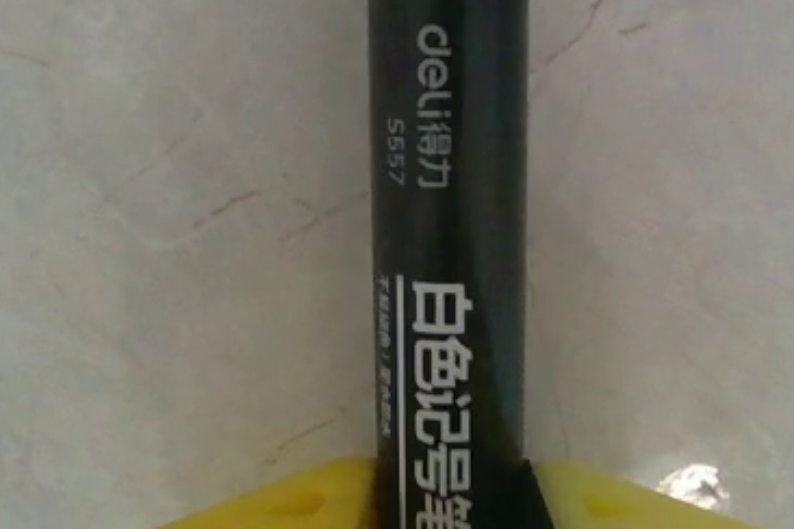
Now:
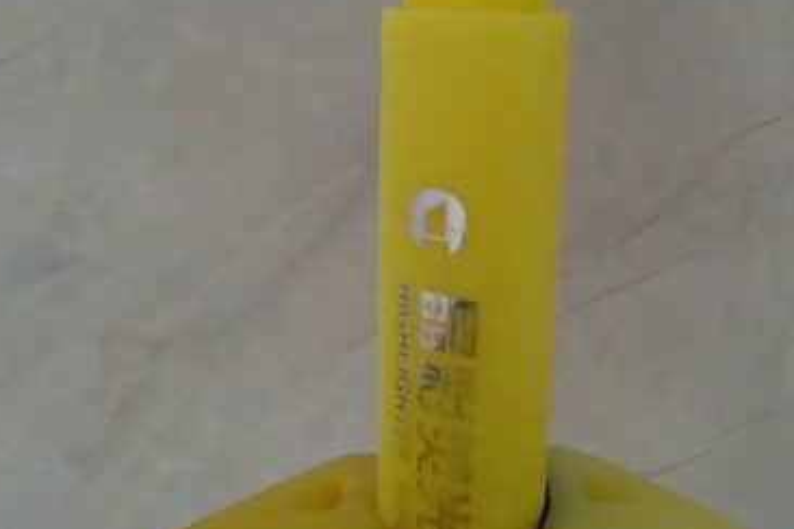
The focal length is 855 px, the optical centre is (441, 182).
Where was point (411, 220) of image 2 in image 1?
moved
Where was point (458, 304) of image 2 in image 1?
moved
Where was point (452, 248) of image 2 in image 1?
moved
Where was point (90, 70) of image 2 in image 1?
out of view
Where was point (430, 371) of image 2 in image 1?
moved
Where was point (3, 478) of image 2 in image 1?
out of view
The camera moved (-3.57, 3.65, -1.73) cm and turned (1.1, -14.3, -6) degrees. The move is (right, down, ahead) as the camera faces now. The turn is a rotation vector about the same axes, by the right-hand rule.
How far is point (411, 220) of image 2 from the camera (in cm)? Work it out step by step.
In image 1: it moved, so can't triangulate
Estimated depth ≈ 6.3 cm
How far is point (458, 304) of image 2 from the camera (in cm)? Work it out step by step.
In image 1: it moved, so can't triangulate
Estimated depth ≈ 6.3 cm
